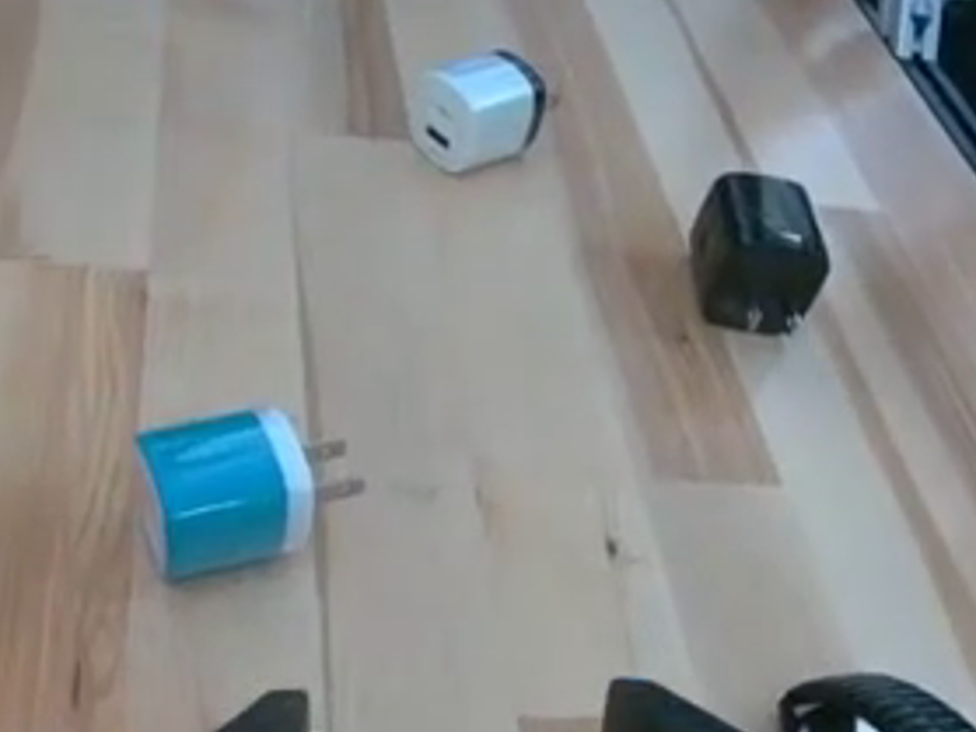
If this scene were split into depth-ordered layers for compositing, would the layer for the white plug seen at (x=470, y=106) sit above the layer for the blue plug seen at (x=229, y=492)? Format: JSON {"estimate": "no"}
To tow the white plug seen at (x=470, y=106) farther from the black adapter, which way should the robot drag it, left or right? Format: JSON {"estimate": "left"}
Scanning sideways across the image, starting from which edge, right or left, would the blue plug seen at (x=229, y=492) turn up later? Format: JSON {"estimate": "right"}
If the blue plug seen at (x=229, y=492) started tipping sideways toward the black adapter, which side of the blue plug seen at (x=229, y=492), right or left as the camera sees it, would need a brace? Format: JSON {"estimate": "right"}
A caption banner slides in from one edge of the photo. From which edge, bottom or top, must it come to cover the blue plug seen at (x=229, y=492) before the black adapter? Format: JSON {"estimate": "bottom"}
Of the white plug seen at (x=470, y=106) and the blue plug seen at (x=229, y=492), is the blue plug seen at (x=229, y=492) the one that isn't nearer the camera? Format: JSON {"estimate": "no"}
